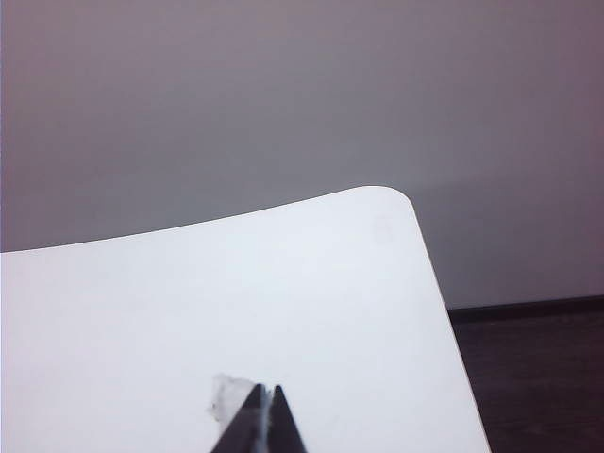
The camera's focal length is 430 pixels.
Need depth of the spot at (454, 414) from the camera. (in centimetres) Around 27.6 centimetres.
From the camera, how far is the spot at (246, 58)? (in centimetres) Approximately 69.1 centimetres.
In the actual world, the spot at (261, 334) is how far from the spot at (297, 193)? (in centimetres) I'd say 52.6 centimetres.
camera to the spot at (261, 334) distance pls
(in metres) Approximately 0.355 metres.
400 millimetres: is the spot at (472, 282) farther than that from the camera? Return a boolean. true
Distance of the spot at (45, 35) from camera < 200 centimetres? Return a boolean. true
